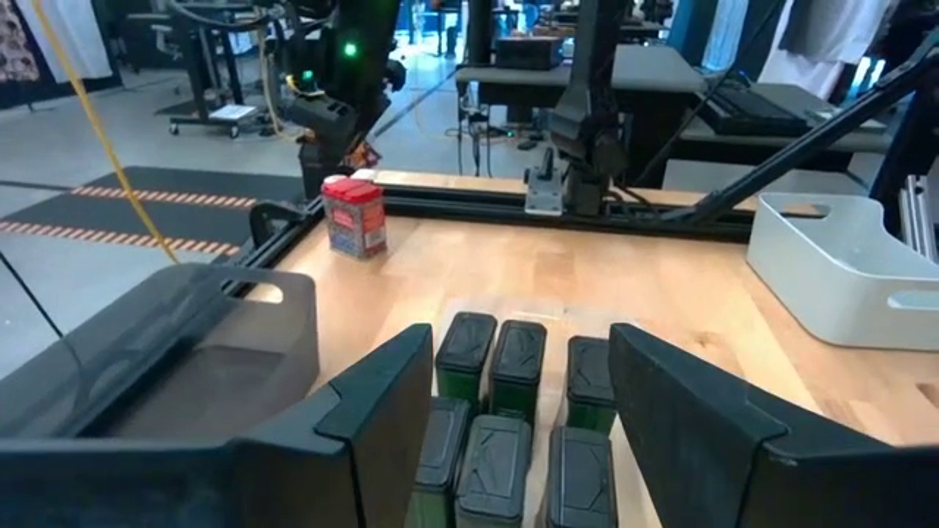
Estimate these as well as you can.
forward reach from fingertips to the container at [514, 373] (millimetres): 149
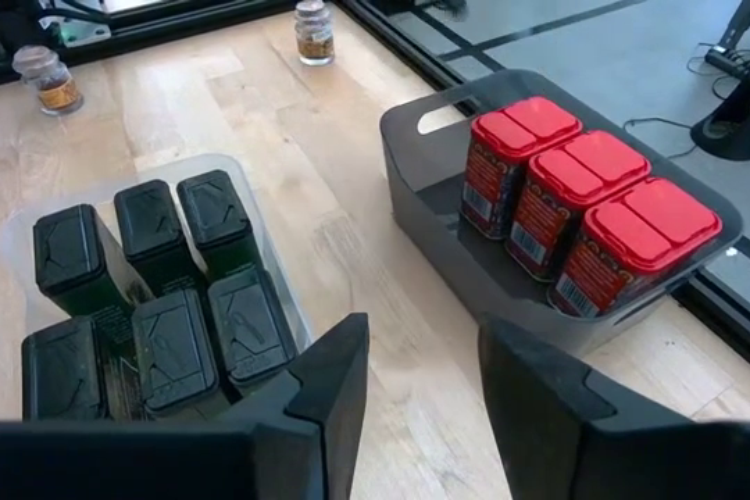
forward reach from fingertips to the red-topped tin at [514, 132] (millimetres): 203
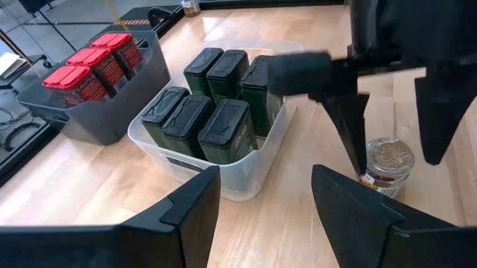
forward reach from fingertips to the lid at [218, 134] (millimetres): 101
